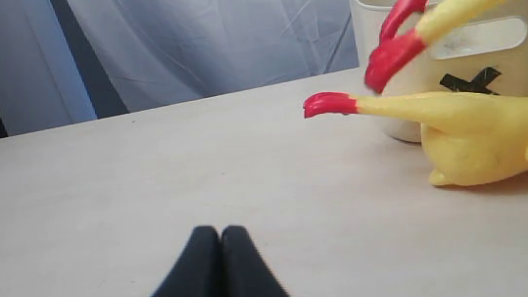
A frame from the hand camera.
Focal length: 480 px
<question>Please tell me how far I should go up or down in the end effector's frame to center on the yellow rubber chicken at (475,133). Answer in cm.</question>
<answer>6.4 down</answer>
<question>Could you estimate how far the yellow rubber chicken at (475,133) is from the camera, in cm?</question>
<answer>38.0</answer>
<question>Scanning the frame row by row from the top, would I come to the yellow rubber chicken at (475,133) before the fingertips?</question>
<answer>yes</answer>
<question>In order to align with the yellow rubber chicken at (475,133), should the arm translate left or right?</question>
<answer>right</answer>
